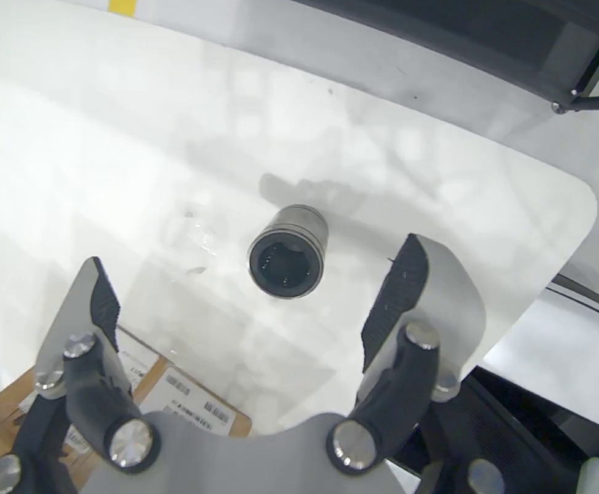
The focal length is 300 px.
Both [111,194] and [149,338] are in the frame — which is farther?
[149,338]

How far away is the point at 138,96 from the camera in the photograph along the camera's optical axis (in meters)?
0.24

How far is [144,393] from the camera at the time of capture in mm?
297

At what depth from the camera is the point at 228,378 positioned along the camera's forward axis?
346 mm

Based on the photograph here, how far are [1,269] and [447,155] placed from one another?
576mm

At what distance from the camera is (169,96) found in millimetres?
237

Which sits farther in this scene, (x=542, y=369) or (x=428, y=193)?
(x=542, y=369)

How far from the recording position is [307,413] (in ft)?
1.12

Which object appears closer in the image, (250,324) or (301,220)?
(301,220)

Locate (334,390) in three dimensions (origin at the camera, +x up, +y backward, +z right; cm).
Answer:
(-15.4, -32.0, 3.6)

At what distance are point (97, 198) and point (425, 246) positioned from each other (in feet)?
1.07

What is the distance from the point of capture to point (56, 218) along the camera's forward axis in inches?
12.11

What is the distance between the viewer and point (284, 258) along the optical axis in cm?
20.9

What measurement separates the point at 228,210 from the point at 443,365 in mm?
223

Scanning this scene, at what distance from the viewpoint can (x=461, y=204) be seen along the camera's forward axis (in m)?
0.23

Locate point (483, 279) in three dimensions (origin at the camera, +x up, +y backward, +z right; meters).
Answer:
(-0.026, -0.250, 0.146)

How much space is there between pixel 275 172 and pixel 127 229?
7.07 inches

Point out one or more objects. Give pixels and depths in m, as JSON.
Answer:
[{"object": "cylinder", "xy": [289, 256], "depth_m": 0.207}]
